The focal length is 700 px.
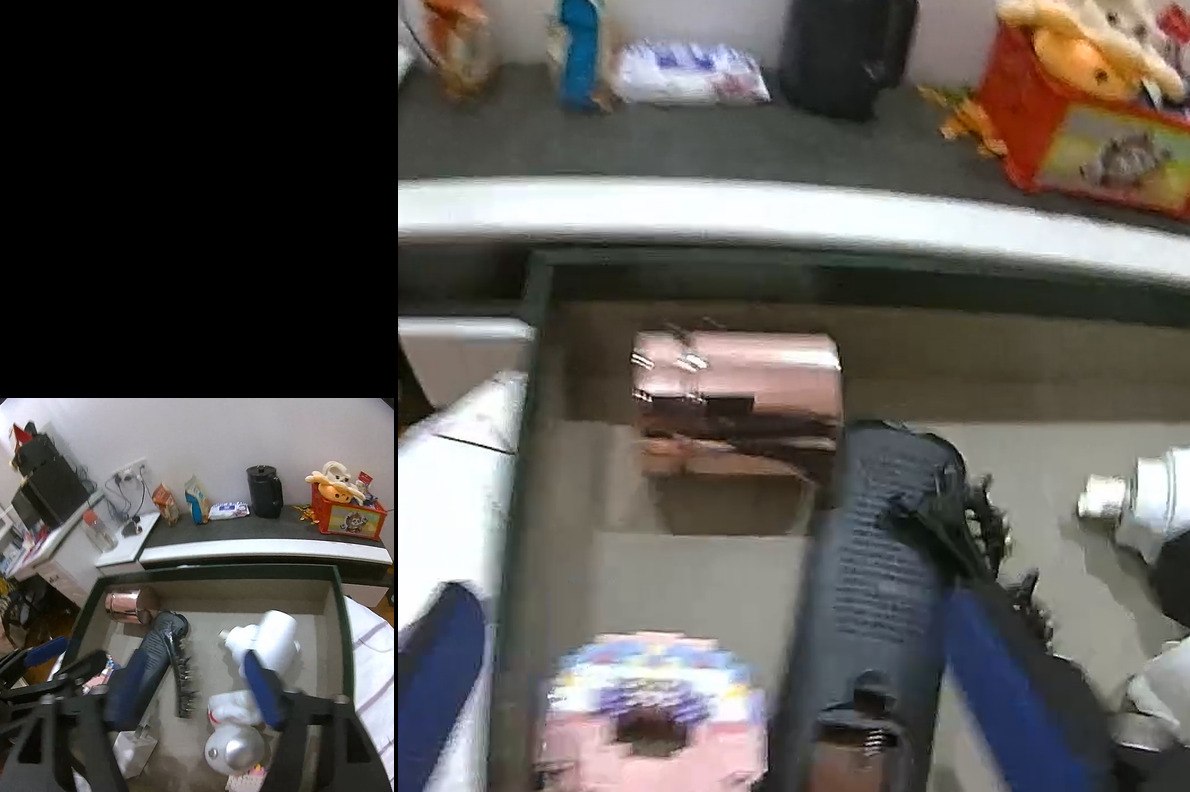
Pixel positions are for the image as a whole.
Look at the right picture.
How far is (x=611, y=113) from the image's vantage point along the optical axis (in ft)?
2.656

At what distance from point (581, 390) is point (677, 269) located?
0.054 m

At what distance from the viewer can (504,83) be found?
2.702 ft

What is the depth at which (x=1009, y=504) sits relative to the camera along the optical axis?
0.220m

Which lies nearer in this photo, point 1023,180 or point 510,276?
point 510,276

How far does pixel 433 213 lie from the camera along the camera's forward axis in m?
0.678

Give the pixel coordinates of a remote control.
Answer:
(860, 678)

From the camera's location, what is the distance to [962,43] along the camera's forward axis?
0.916 meters

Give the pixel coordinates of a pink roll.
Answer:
(650, 749)

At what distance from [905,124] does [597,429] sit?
80.8 centimetres

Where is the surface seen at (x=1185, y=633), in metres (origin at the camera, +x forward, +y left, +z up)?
(0.201, -0.136, -0.079)

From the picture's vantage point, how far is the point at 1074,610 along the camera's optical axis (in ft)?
0.665

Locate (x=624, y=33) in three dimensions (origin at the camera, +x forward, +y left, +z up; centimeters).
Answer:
(86.1, 22.5, 51.0)

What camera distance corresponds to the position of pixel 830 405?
0.182m

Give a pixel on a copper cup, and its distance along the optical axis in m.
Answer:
(738, 403), 0.179 m

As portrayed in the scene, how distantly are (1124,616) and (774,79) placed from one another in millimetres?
880

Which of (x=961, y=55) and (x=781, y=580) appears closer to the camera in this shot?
(x=781, y=580)

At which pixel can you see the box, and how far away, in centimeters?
[951, 275], 20.1 centimeters

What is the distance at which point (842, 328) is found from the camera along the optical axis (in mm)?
209

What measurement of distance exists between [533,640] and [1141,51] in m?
0.833

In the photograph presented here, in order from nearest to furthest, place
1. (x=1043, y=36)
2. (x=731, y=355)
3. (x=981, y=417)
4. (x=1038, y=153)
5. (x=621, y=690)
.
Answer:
(x=621, y=690) → (x=731, y=355) → (x=981, y=417) → (x=1043, y=36) → (x=1038, y=153)
